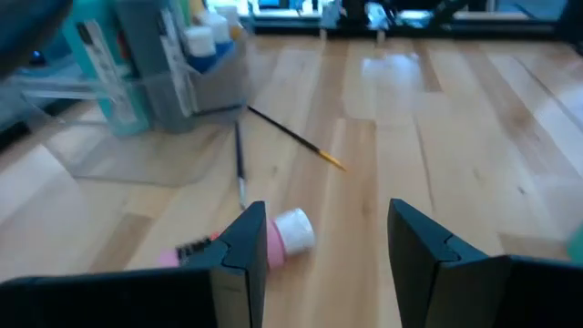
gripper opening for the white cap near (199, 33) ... 24 mm
